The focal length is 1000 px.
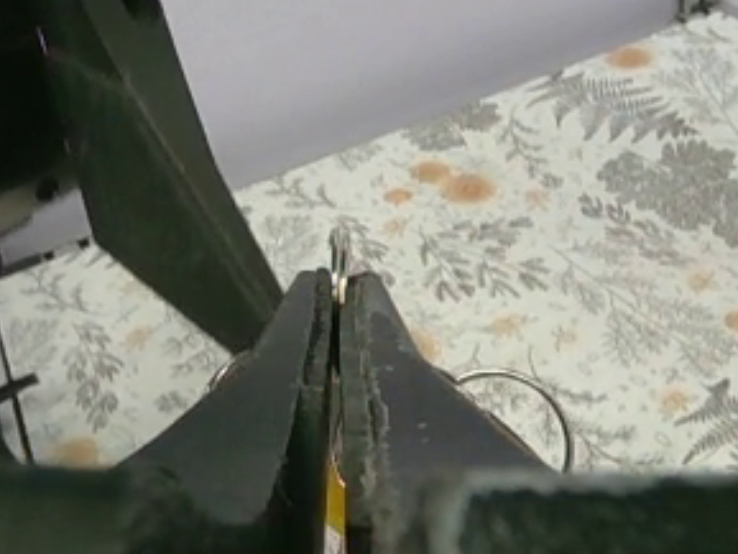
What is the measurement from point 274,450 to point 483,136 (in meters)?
0.759

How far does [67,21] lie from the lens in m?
0.176

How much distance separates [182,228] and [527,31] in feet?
2.662

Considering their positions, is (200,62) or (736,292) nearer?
(736,292)

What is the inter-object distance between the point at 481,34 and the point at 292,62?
189 mm

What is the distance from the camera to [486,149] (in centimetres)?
80.7

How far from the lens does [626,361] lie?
61.1cm

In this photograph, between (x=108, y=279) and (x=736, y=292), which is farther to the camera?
(x=108, y=279)

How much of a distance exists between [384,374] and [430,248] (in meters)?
0.618

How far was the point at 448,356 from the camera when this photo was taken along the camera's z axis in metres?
0.635

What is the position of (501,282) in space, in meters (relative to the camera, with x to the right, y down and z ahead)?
(0.089, 0.002, 0.681)

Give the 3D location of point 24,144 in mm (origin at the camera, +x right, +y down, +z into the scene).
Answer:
(-74, -29, 212)

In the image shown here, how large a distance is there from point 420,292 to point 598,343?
12.6 cm

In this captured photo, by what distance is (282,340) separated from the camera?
114mm

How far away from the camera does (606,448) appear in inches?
22.21

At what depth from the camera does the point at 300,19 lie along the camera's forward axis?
2.724 feet

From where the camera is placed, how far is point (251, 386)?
0.100 m

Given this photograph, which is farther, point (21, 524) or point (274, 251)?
point (274, 251)

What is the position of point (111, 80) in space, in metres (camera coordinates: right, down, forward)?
(-0.046, -0.035, 0.175)

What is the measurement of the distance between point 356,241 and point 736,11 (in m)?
0.478

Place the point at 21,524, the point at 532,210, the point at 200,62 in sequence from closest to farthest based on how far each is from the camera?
1. the point at 21,524
2. the point at 532,210
3. the point at 200,62

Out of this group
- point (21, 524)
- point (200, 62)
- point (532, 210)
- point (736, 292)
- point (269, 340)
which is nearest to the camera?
point (21, 524)

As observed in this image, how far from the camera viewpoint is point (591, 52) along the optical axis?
988 millimetres
